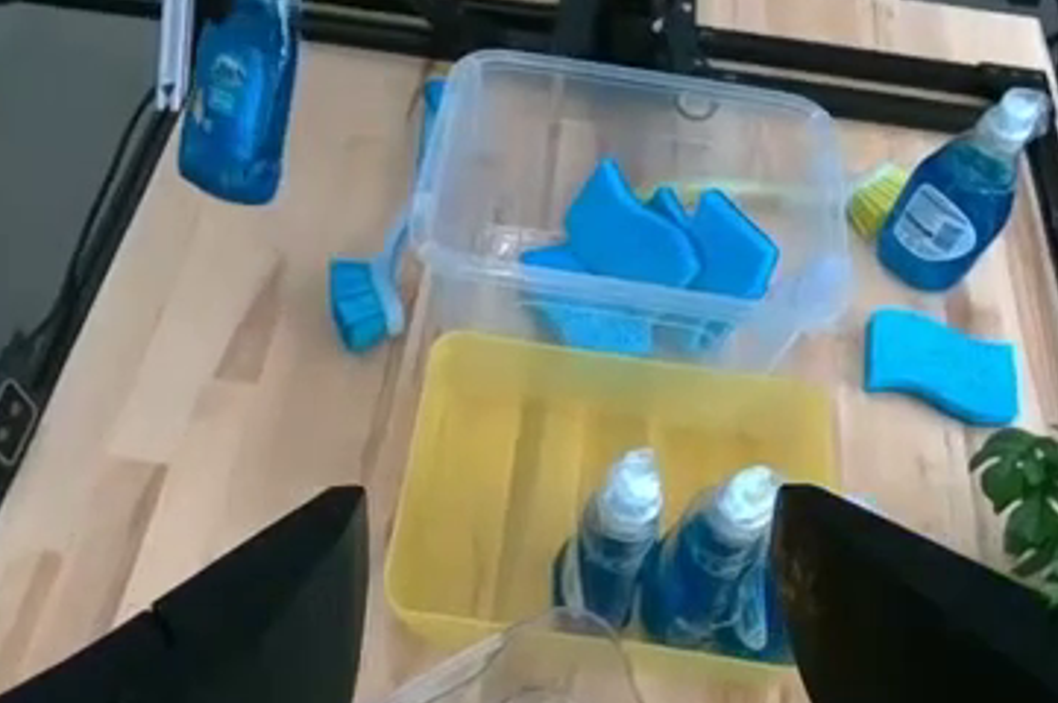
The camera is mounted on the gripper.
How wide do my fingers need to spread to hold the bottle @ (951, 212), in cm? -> My estimate is 6.6cm.
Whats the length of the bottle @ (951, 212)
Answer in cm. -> About 16.5cm, I think.
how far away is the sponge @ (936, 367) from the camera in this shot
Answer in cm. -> The sponge @ (936, 367) sits about 67.5cm away.
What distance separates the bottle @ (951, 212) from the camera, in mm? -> 674mm from the camera.
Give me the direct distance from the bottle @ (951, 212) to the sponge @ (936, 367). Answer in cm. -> They're about 11.1cm apart.
